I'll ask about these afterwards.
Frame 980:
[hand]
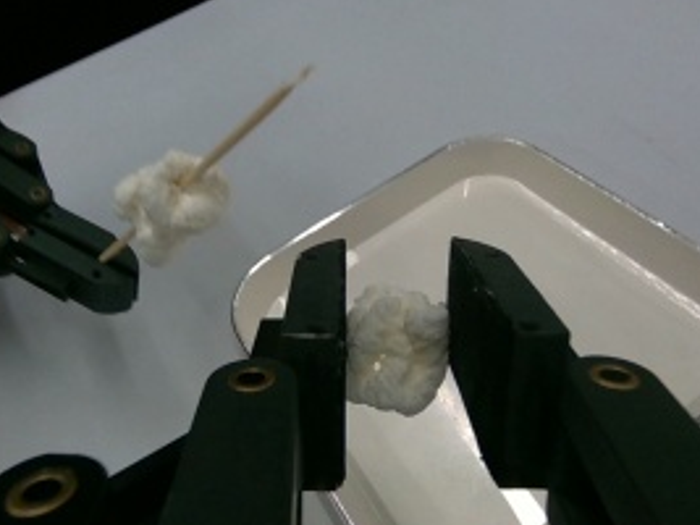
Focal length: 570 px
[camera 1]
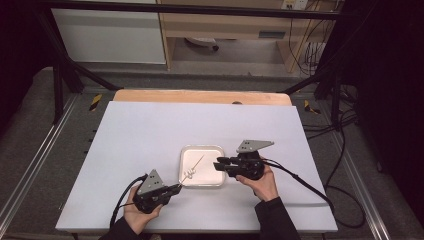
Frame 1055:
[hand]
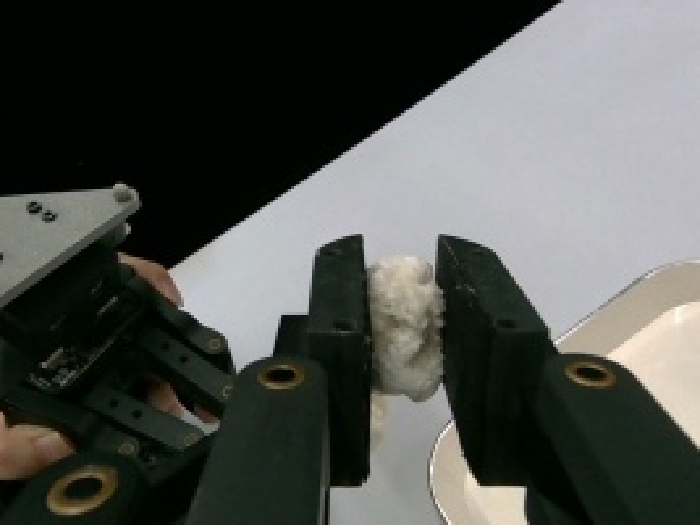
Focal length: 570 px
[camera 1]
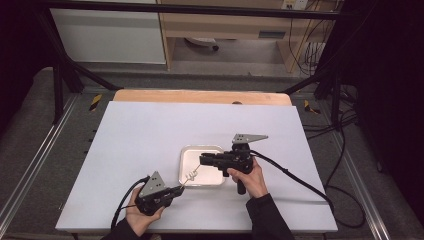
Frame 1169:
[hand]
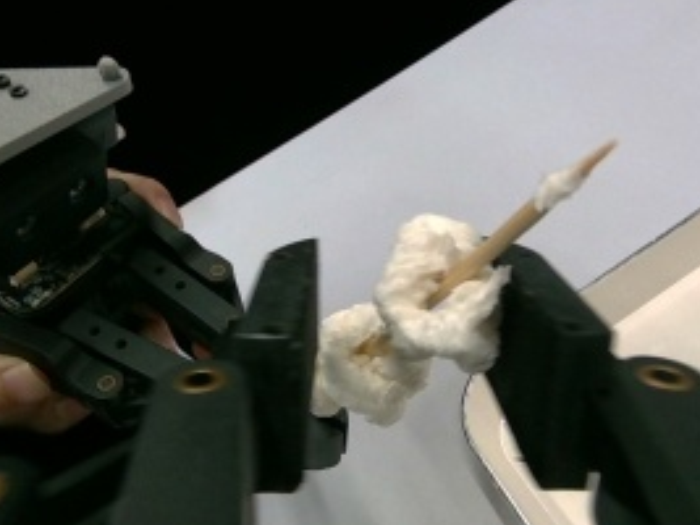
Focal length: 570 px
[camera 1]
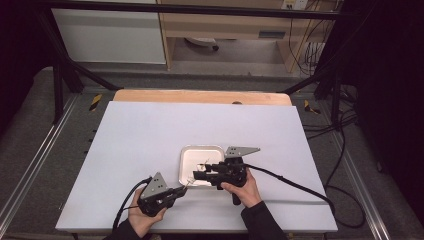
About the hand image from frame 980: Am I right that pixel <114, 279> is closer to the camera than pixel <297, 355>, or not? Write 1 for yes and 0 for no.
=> 0
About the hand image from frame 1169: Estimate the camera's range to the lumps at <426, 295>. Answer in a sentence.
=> By my estimate, the lumps at <426, 295> are 9.8 cm from the camera.
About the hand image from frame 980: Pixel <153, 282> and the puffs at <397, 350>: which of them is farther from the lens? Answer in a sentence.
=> Depth comparison of pixel <153, 282> and the puffs at <397, 350>: the farther is pixel <153, 282>.
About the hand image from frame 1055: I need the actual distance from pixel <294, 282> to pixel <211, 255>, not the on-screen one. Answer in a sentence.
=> The direct distance between pixel <294, 282> and pixel <211, 255> works out to 13.4 cm.
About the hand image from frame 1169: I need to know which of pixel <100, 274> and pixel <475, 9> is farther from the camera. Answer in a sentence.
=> Between pixel <100, 274> and pixel <475, 9>, the one lying at greater depth is pixel <475, 9>.
